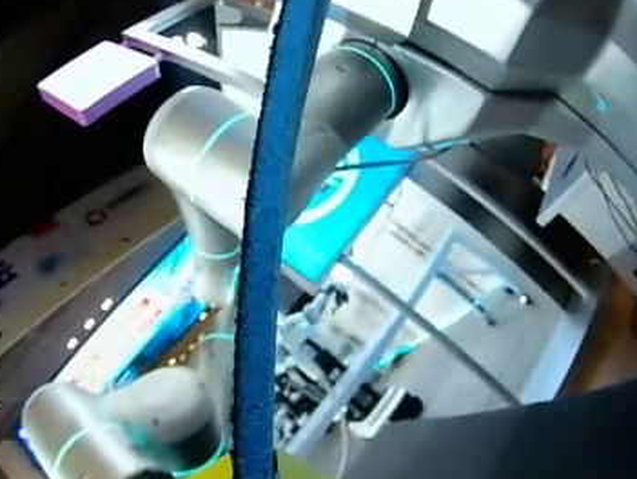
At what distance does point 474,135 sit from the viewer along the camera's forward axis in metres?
0.502

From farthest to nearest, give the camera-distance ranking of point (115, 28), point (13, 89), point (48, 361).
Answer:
point (48, 361), point (115, 28), point (13, 89)

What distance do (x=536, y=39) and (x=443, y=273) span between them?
297.3 cm

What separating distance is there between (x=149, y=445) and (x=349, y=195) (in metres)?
1.430

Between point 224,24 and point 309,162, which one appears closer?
point 309,162

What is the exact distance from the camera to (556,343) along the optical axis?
1.633 metres

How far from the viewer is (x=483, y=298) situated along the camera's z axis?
3.135m

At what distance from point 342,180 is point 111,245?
4750 mm

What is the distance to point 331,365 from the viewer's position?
10.487 ft

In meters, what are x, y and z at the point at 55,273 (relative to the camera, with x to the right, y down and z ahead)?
(-3.901, 0.370, 4.763)

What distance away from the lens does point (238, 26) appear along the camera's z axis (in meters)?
2.803

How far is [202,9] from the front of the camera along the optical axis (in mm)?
2733

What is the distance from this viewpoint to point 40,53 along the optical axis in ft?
11.077

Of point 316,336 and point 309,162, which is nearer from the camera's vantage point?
point 309,162

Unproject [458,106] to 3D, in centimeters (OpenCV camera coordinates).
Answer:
(18.4, -17.8, 45.9)

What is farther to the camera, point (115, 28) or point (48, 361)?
point (48, 361)

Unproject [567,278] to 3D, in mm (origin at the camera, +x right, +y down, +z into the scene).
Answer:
(1271, 134, 1651)

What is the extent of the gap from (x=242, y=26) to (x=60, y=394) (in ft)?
10.423

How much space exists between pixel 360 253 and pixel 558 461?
393.6 cm

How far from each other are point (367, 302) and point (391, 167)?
8.632ft

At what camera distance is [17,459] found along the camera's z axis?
3.902m

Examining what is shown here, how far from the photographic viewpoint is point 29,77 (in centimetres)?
343.7

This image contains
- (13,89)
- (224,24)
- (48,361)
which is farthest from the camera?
(48,361)
